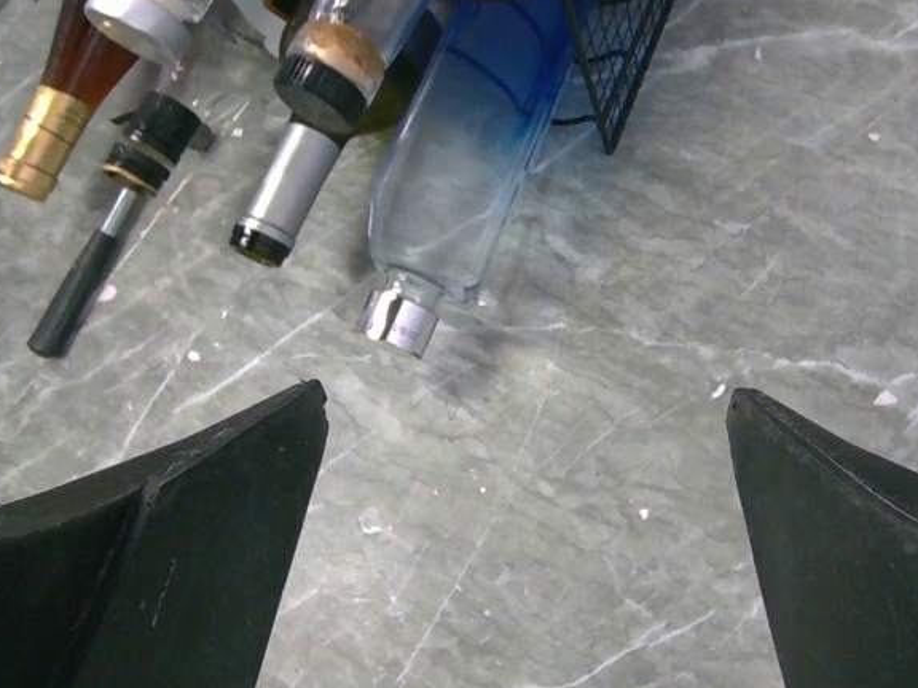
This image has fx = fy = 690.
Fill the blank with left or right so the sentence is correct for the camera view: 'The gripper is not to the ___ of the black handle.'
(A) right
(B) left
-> B
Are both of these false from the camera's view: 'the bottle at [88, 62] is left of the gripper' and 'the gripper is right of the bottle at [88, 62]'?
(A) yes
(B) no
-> B
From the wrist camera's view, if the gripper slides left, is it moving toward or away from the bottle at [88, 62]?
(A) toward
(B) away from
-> A
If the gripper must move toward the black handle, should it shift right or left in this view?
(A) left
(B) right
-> A
